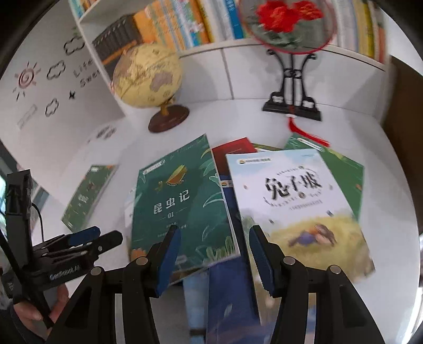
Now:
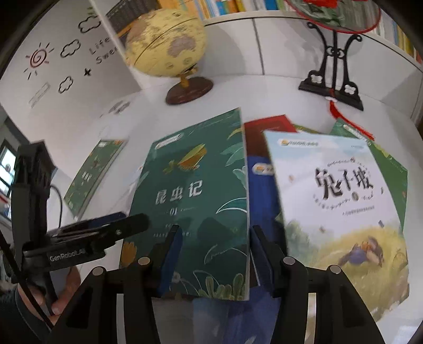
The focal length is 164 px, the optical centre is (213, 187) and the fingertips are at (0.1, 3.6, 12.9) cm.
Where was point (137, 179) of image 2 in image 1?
[133, 199]
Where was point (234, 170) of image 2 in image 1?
[209, 177]
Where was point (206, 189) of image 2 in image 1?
[192, 193]
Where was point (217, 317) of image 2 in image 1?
[202, 290]
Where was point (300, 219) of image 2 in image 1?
[253, 214]
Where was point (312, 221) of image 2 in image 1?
[262, 215]
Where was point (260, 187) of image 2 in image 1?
[227, 194]
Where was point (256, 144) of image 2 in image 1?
[222, 164]
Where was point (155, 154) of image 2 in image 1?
[144, 178]
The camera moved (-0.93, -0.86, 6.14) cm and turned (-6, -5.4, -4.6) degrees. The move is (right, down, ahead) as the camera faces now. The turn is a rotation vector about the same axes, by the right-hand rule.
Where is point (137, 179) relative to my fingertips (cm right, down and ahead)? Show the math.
In image 1: (133, 199)
Lens distortion: too large to triangulate
Depth by eye ~ 25.0 cm
Right of the camera ~ -12.6 cm
Down from the camera ~ -1.4 cm
From the fingertips = (right, down, depth) - fingertips = (-12.6, -1.4, 25.0) - (0.1, 3.6, 12.9) = (-12.7, -5.0, 12.1) cm
Would closing now pinch that exact spot? no
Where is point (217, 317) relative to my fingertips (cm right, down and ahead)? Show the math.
In image 1: (202, 290)
Lens distortion: too large to triangulate
Depth by eye ~ 10.2 cm
Right of the camera ~ 0.3 cm
Down from the camera ~ 10.6 cm
From the fingertips = (right, down, depth) - fingertips = (0.3, 10.6, 10.2) - (0.1, 3.6, 12.9) = (0.2, 7.0, -2.7) cm
Would closing now pinch that exact spot? no
